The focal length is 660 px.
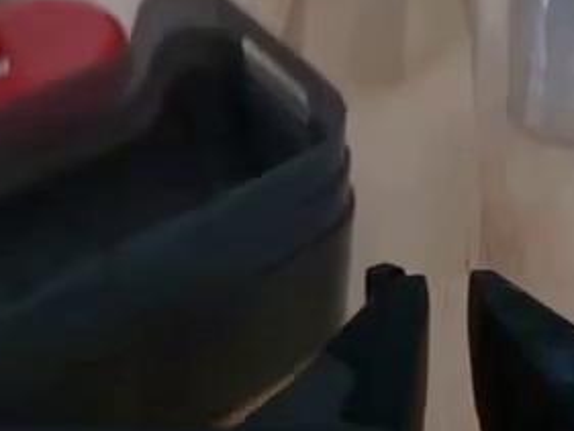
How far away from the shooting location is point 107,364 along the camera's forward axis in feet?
0.720

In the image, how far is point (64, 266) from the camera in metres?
0.352

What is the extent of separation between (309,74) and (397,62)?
0.689ft

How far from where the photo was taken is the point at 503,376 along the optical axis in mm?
82

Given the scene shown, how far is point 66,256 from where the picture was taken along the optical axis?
0.353 meters

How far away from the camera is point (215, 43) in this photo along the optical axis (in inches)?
12.32

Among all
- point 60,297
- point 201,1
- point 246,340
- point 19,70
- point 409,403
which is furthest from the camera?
point 19,70

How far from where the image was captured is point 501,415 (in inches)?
3.31

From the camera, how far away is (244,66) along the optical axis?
30.6 centimetres

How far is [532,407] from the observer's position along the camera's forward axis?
0.237 ft

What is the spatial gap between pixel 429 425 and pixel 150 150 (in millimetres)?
194

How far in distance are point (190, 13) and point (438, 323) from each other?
18.2 centimetres

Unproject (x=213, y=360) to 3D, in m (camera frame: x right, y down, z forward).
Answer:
(-0.025, 0.052, 0.247)

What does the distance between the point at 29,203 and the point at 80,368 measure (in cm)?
15.2

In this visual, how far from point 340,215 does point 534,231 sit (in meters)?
0.137

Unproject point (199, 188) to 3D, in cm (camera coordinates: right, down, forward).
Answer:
(-4.4, -1.4, 35.9)

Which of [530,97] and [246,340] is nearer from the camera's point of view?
[246,340]

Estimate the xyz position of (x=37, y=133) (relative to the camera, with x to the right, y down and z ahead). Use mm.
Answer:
(-113, -38, 325)

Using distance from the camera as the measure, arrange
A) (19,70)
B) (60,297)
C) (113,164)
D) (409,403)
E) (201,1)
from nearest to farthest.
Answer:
(409,403) → (60,297) → (201,1) → (113,164) → (19,70)

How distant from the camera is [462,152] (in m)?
0.370

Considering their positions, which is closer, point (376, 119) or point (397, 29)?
point (376, 119)

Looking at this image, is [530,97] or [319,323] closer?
[319,323]

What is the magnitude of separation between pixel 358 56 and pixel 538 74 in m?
0.141
